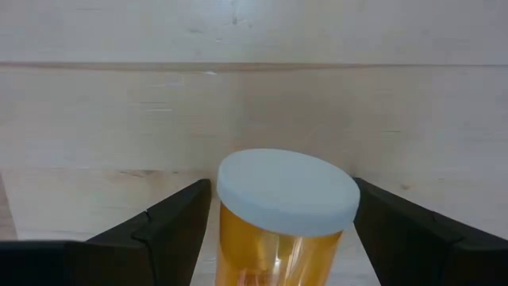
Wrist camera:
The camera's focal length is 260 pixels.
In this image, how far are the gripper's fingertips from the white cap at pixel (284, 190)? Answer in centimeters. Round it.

2

